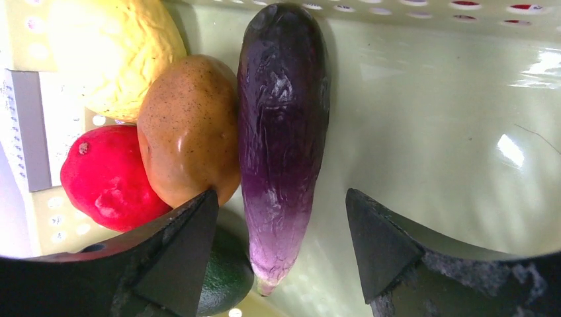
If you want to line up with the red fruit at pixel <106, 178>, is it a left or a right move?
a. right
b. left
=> b
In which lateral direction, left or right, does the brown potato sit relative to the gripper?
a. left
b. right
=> a
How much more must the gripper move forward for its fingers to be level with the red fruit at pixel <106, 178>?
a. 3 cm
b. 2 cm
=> b
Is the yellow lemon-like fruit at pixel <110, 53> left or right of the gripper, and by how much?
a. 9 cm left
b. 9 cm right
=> a
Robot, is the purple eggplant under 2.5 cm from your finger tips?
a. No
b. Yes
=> a
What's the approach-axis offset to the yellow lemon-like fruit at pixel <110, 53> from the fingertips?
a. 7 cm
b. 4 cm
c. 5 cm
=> c
